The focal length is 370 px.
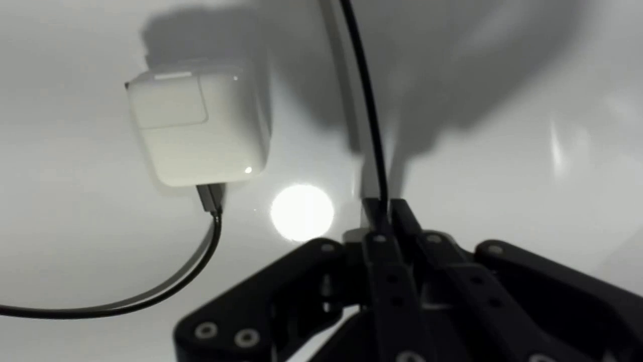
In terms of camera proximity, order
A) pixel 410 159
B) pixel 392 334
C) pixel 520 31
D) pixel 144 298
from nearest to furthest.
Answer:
pixel 392 334
pixel 520 31
pixel 410 159
pixel 144 298

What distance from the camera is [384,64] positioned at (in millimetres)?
158

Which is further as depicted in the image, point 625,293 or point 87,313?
point 87,313

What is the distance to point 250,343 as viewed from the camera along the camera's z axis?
8.7 centimetres

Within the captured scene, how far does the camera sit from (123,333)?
0.770 feet

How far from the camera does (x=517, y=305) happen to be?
88mm

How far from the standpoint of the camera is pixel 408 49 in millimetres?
155

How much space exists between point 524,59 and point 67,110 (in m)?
0.20

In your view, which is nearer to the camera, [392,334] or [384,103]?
[392,334]

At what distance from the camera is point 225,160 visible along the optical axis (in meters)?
0.14

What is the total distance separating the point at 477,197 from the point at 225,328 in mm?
152

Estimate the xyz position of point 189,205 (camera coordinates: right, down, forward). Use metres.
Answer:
(-0.069, 0.012, 0.189)

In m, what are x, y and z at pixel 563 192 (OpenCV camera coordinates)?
(0.126, 0.005, 0.193)

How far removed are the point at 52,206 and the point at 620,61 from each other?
27.6 centimetres

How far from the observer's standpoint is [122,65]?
155mm

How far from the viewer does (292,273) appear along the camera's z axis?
0.11 meters

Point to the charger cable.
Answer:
[369,101]
